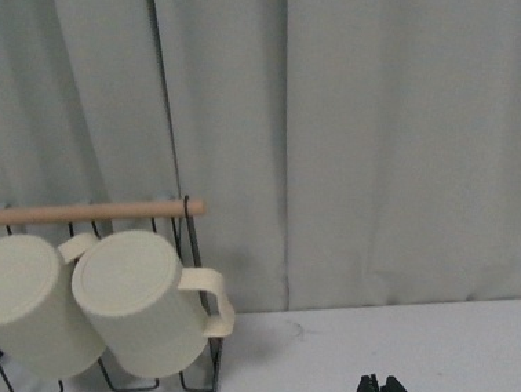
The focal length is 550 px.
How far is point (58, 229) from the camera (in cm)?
45.5
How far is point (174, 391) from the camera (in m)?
0.50
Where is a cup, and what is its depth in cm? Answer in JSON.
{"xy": [135, 291], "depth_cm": 37.8}
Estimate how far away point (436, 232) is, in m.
0.55
